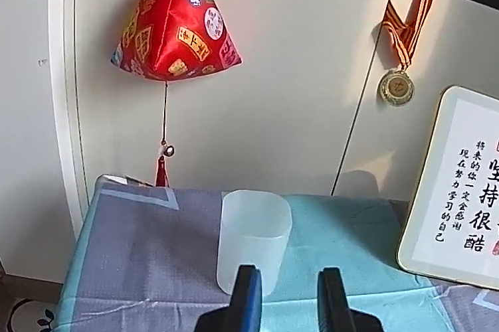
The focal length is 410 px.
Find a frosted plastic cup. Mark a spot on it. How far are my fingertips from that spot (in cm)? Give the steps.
Where the fingertips would meet: pixel (294, 283), depth ≈ 13.1 cm
Frosted plastic cup: pixel (257, 221), depth ≈ 42.4 cm
Ahead = object depth − fingertip depth = 42.4 − 13.1 = 29.3 cm
Right of the fingertips ≈ -3.9 cm
Down from the fingertips ≈ 1.1 cm
Distance = √(ahead² + right² + down²) = √(29.3² + (-3.9)² + 1.1²) = 29.6 cm
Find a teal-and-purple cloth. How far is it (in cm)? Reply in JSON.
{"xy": [135, 293], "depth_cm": 38.9}
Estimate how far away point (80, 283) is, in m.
0.380
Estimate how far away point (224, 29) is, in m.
0.571
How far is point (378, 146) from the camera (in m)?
0.805
